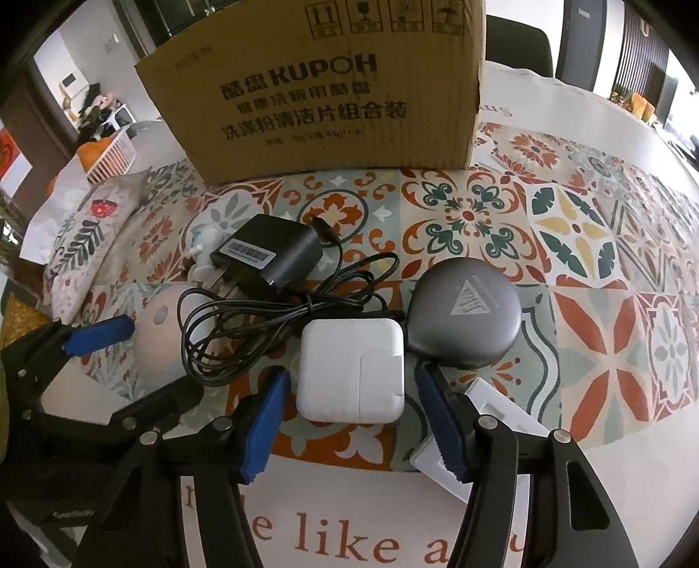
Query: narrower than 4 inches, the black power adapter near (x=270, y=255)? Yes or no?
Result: Yes
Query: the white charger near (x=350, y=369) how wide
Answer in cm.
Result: 4.2 centimeters
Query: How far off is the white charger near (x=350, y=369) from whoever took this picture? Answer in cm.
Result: 10.4 centimeters
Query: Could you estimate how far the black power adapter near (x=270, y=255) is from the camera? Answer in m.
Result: 0.128 meters
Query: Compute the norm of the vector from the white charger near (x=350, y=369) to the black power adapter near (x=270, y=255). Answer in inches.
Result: 2.7 inches
